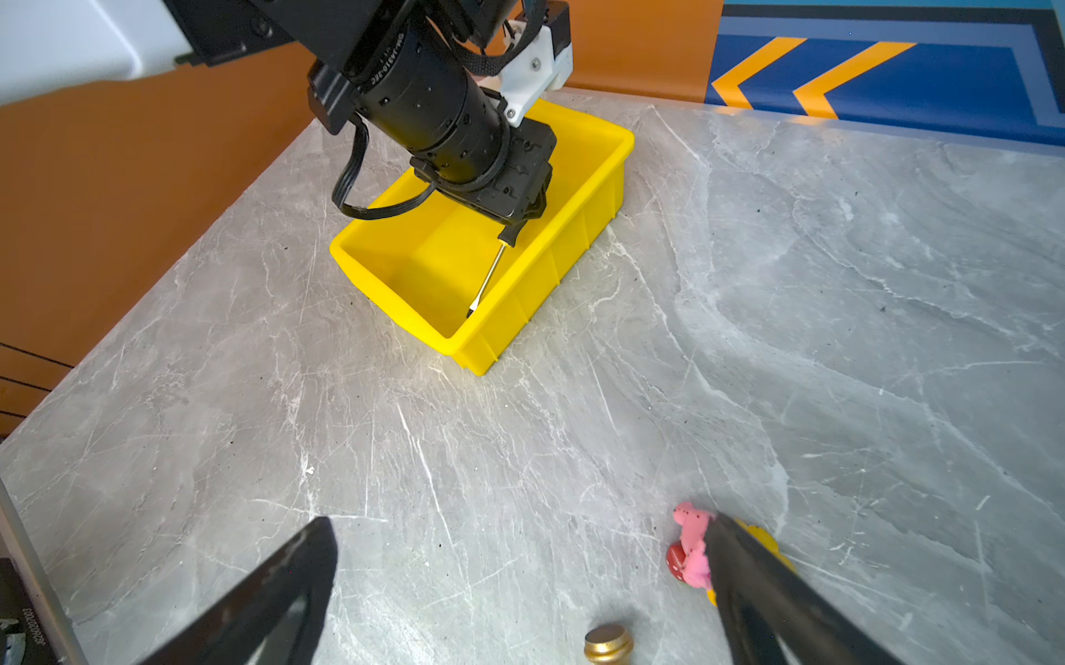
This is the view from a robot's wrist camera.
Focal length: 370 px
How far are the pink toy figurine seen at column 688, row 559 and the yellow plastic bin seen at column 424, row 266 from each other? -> 33.2 centimeters
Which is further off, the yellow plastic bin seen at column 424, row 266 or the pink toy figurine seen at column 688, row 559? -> the yellow plastic bin
